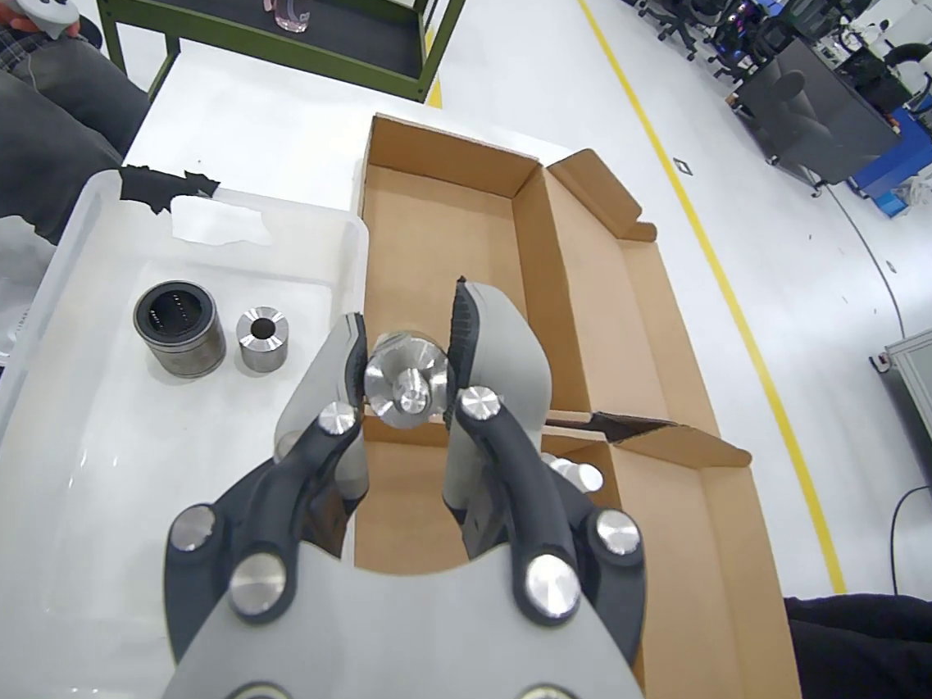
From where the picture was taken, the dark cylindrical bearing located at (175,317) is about 30.0 centimeters away.
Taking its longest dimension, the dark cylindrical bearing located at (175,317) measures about 7.8 centimeters.
